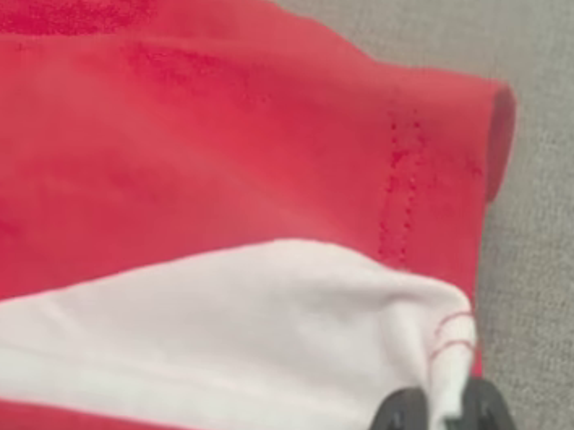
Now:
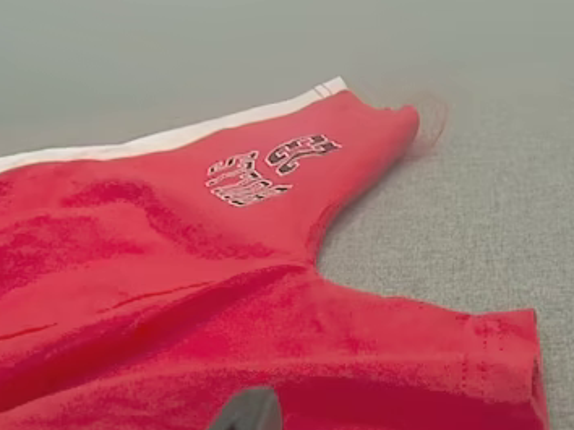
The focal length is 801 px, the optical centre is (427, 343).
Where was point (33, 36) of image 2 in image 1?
out of view
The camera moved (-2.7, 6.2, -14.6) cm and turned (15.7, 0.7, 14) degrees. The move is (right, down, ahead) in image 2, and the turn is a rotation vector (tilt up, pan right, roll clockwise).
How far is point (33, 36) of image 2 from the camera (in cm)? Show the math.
Same point in image 1: out of view, so can't triangulate
Estimated depth: about 79.4 cm
